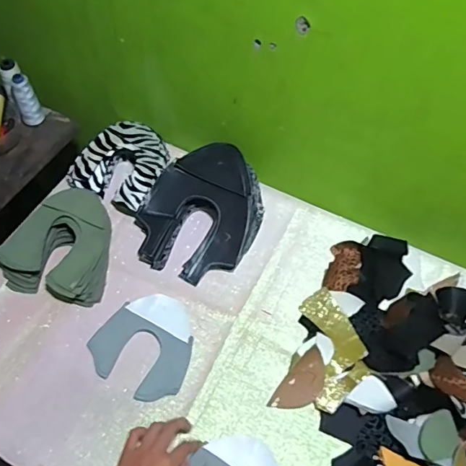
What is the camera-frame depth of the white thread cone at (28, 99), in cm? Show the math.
Opposite edges: (12, 76), (38, 125)
True size across the line of sight ≈ 11.5 cm
Apparent size = √((38 − 12)² + (125 − 76)²) = 55 px
Focal length ≈ 460 px
Distance from the camera = focal length × true size / apparent size = 460 × 11.5 / 55 = 96.2 cm
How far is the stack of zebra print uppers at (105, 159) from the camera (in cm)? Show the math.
Opposite edges: (143, 124), (99, 196)
True size across the line of sight ≈ 16.0 cm
Apparent size = √((143 − 99)² + (196 − 124)²) = 84 px
Distance from the camera = focal length × true size / apparent size = 460 × 16.0 / 84 = 87.6 cm
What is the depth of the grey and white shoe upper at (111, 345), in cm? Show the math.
Opposite edges: (147, 295), (147, 402)
True size across the line of sight ≈ 16.4 cm
Apparent size = 402 − 295 = 107 px
Distance from the camera = focal length × true size / apparent size = 460 × 16.4 / 107 = 70.5 cm
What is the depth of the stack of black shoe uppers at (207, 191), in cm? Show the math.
Opposite edges: (196, 149), (196, 285)
True size across the line of sight ≈ 23.4 cm
Apparent size = 285 − 149 = 136 px
Distance from the camera = focal length × true size / apparent size = 460 × 23.4 / 136 = 79.1 cm
